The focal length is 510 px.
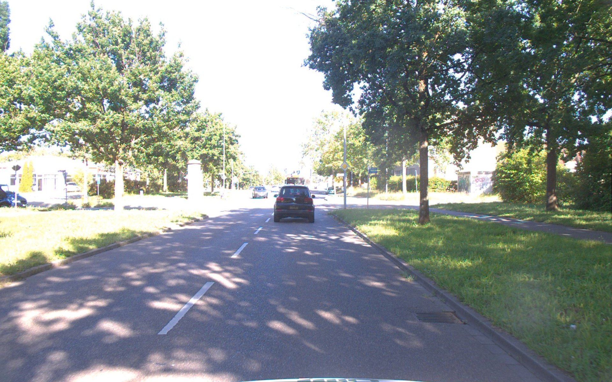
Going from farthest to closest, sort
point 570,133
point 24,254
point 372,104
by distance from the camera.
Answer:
point 570,133 > point 372,104 > point 24,254

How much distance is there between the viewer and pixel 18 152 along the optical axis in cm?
3252

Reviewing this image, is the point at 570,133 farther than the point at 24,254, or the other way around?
the point at 570,133

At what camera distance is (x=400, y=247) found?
38.5ft

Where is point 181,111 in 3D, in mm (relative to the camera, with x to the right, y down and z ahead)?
(-7579, -4270, 30070)

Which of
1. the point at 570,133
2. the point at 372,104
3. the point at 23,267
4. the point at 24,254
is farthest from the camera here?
the point at 570,133

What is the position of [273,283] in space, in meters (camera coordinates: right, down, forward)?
(-0.62, 1.50, 8.41)

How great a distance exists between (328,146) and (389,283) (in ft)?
179

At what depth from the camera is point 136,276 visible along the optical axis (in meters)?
9.19

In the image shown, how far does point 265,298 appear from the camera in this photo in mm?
7230

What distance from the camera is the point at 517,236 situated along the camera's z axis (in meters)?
14.2

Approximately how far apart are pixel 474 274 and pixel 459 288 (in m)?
0.75

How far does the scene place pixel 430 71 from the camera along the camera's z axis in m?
19.5

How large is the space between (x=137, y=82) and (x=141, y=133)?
257 centimetres

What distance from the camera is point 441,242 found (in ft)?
39.3

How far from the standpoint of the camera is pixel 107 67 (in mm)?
25850

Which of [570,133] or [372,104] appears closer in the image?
[372,104]

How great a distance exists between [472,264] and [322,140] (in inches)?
2077

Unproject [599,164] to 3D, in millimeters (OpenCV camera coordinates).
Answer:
(15252, -1206, 27250)

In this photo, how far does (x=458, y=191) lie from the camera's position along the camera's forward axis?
63799 millimetres

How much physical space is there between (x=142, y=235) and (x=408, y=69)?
10.2 metres

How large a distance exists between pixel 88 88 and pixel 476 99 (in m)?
17.8

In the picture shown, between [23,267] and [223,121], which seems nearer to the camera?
[23,267]
